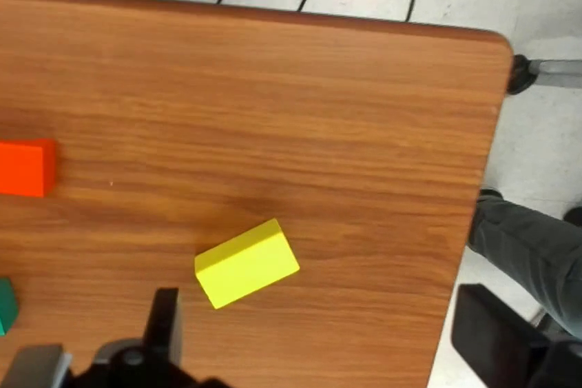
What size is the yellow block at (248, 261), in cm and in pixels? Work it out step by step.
True span ≈ 5.9 cm
Endpoints: (201, 285), (288, 243)
Apparent span = √((288 - 201)² + (285 - 243)²) = 97 px
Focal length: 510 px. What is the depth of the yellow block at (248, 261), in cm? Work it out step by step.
Depth = focal length · true span / apparent span = 510 · 5.9 / 97 = 31.0 cm
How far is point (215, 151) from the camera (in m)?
0.312
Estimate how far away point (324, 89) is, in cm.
30.2
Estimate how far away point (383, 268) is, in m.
0.346
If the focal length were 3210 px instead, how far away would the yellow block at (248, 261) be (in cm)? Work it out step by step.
Depth = focal length · true span / apparent span = 3210 · 5.9 / 97 = 195.2 cm
